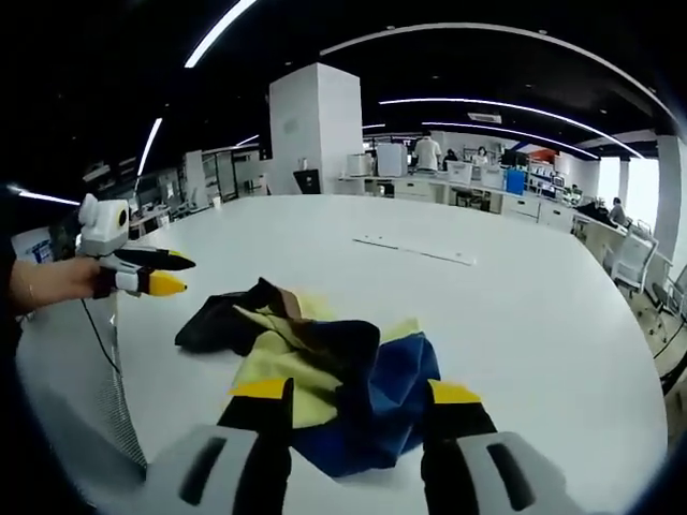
<question>Which is farther out, the point at (295, 117) or the point at (312, 292)?</question>
<answer>point at (295, 117)</answer>
<question>The point at (479, 256) to the point at (451, 174), how far in centimetres? Digits only.</question>
<answer>197</answer>
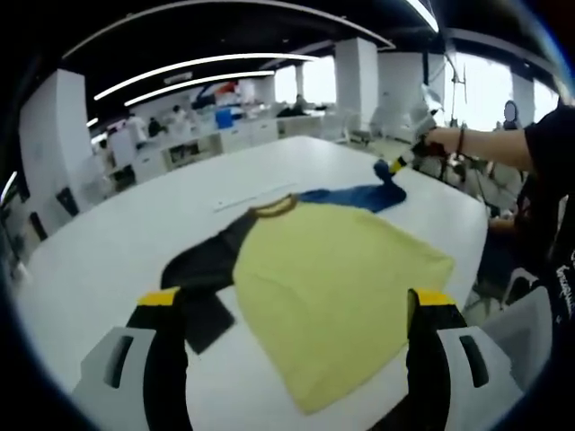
<question>Which is farther out, the point at (332, 314) or the point at (177, 233)?</question>
<answer>point at (177, 233)</answer>
<question>The point at (335, 289) to the point at (177, 233), how far in centimetres? Digits only.</question>
<answer>40</answer>
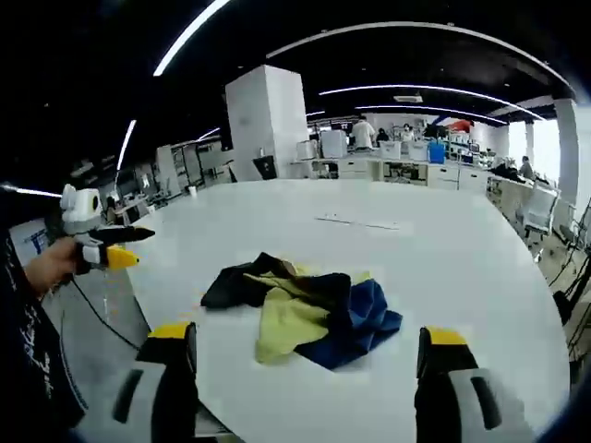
<question>Which is farther out, the point at (404, 209) or the point at (424, 265)?</question>
<answer>point at (404, 209)</answer>
<question>The point at (283, 173) to the point at (172, 264), how far in centimetres? Digits only.</question>
<answer>265</answer>
